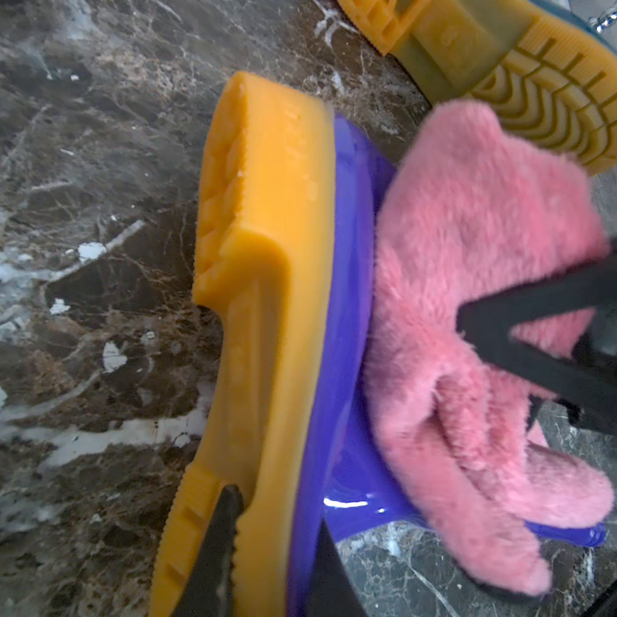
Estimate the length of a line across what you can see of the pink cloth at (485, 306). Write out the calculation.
True size ≈ 15.4 cm
Opposite edges: (482, 104), (491, 584)
Size in pixels = √((491 - 482)² + (584 - 104)²) = 480 px
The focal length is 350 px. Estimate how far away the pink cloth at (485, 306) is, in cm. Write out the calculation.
Depth = focal length × true size / size in pixels = 350 × 15.4 / 480 = 11.2 cm
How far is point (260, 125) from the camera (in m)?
0.094
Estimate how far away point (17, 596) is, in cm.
10.5
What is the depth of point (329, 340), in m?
0.079
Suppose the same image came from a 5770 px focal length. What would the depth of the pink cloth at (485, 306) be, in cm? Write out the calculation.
Depth = focal length × true size / size in pixels = 5770 × 15.4 / 480 = 185.1 cm
